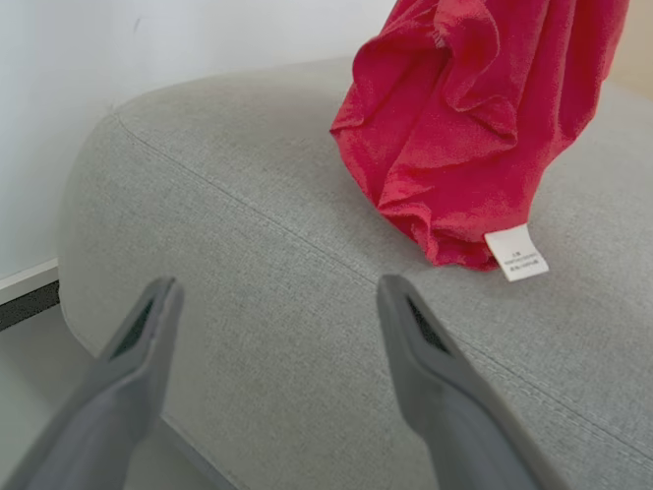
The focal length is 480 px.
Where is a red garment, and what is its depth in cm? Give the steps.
Location: (484, 65)
Edges: (386, 24), (599, 87)
Span in pixels = √((599 - 386)² + (87 - 24)²) = 222 px
Real span ≈ 12.3 cm
Depth = focal length · real span / span in pixels = 480 · 12.3 / 222 = 26.6 cm
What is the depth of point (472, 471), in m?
0.066
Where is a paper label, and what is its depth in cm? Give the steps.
Location: (509, 244)
Edges: (504, 230), (529, 276)
Span in pixels = √((529 - 504)² + (276 - 230)²) = 52 px
Real span ≈ 3.0 cm
Depth = focal length · real span / span in pixels = 480 · 3.0 / 52 = 27.7 cm
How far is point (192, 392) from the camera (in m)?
0.376
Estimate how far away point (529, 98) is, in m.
0.261
